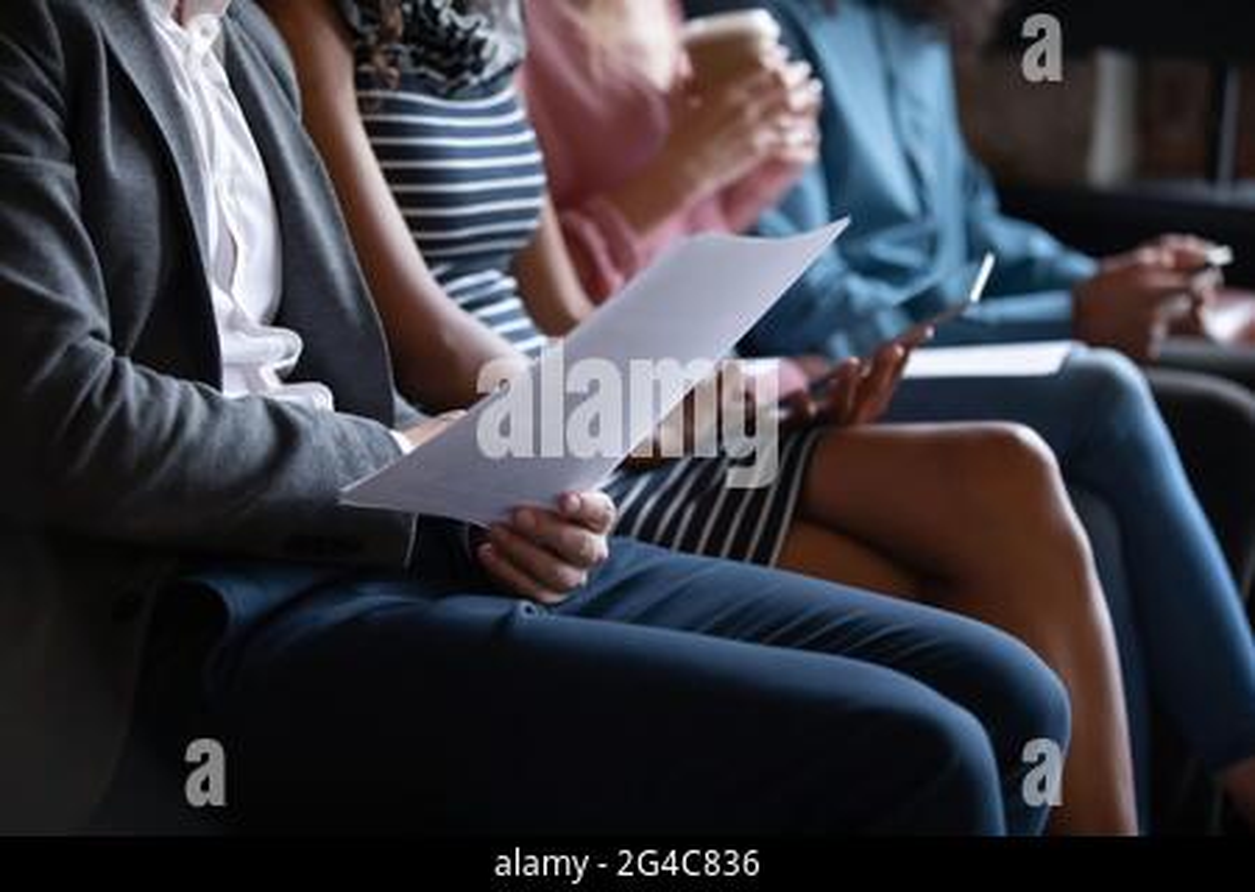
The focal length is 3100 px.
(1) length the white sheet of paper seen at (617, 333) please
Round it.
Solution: 1 foot
